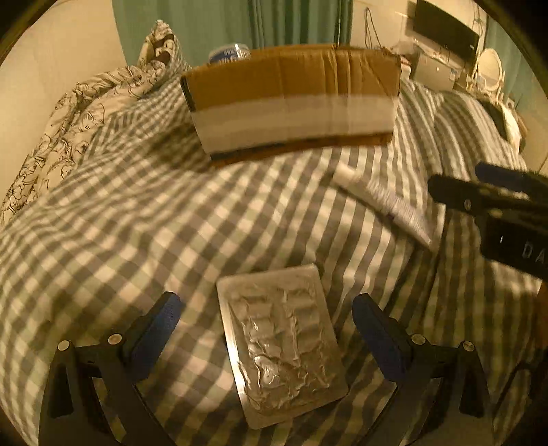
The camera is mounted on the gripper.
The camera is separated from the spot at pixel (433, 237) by 139 mm.
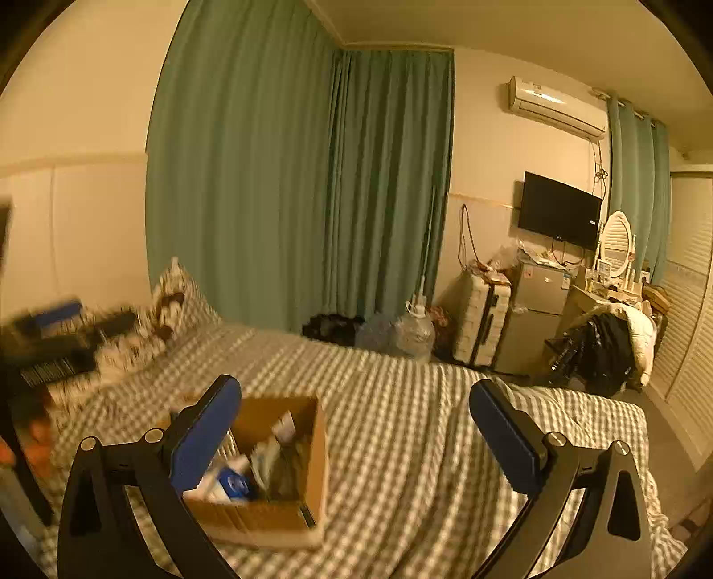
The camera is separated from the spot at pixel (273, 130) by 1205 mm.
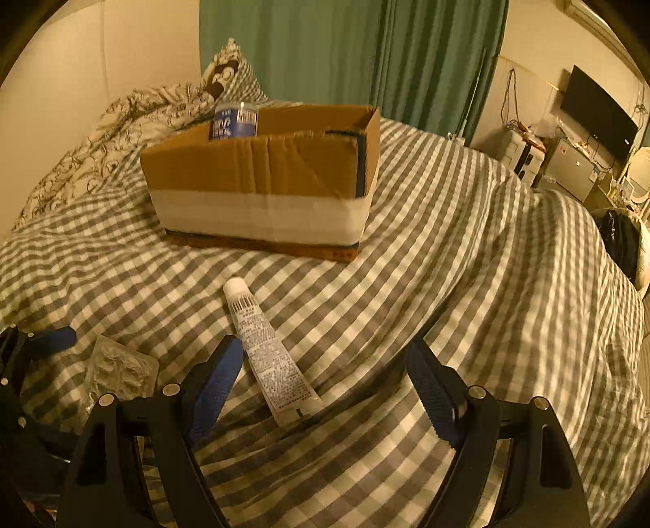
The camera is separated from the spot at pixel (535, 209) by 274 mm.
